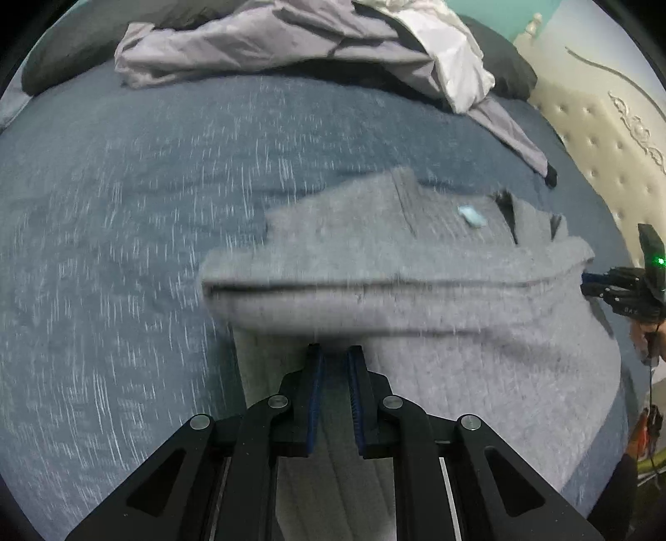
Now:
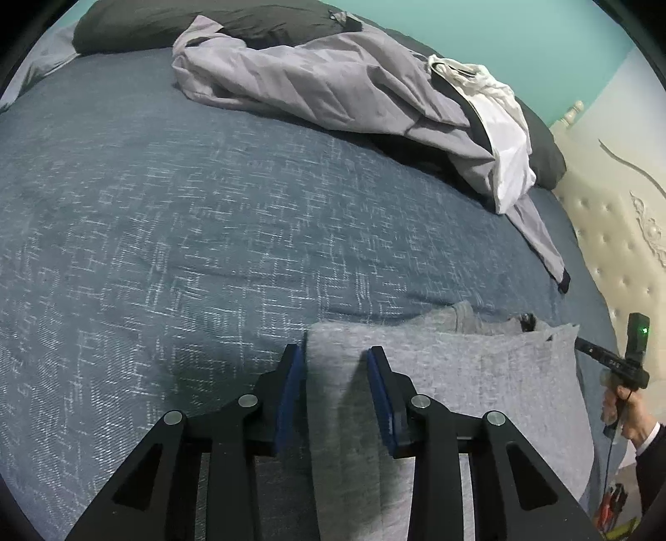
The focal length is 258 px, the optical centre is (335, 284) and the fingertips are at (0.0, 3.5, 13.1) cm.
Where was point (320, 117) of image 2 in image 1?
[244, 63]
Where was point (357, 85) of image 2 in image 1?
[267, 26]
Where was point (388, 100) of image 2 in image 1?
[304, 32]
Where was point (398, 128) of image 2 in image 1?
[319, 51]
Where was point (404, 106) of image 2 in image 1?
[321, 33]
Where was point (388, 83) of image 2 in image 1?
[299, 18]
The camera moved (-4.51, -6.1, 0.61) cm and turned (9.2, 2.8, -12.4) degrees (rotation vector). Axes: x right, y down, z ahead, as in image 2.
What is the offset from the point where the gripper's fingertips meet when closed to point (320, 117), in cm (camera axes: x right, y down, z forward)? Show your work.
Same point in image 1: (244, 63)
Lens distortion: too large to triangulate
Depth by eye ≈ 22.9 cm
Right of the camera ≈ -1.5 cm
Down from the camera ≈ -17.5 cm
From the fingertips = (right, down, depth) - fingertips = (-1.5, -17.5, 22.9) - (0.0, 3.5, 13.1) = (-1.5, -21.0, 9.8) cm
Between the fingers? no
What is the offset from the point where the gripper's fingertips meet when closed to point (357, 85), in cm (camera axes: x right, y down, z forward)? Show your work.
Same point in image 1: (267, 26)
Lens distortion: too large to triangulate
Depth by eye ≈ 19.3 cm
Right of the camera ≈ 2.1 cm
Down from the camera ≈ -19.2 cm
From the fingertips = (right, down, depth) - fingertips = (2.1, -19.2, 19.3) - (0.0, 3.5, 13.1) = (2.1, -22.7, 6.2) cm
Between the fingers? no
